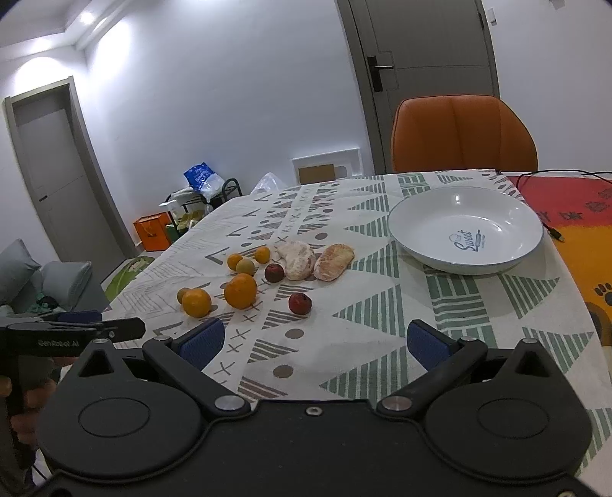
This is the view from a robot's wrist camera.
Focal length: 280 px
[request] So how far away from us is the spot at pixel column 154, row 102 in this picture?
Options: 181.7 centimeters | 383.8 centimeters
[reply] 181.7 centimeters
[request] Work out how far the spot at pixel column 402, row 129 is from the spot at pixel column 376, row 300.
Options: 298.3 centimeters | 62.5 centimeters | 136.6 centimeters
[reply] 62.5 centimeters
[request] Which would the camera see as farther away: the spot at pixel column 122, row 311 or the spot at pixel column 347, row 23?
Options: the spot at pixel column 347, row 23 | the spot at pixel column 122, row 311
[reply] the spot at pixel column 347, row 23
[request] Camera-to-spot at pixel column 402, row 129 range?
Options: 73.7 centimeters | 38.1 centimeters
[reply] 73.7 centimeters
